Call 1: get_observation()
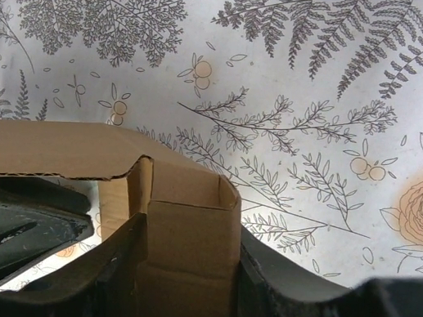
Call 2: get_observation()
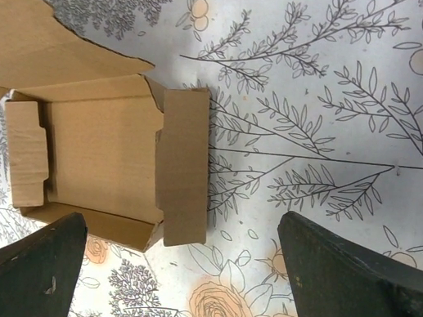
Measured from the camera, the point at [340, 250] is 100 mm away.
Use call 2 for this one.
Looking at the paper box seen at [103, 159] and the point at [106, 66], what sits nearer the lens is the point at [106, 66].
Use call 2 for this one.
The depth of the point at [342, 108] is 151 mm.
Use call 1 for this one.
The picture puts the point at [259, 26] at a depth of 204 mm.
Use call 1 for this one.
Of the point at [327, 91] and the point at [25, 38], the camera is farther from the point at [25, 38].
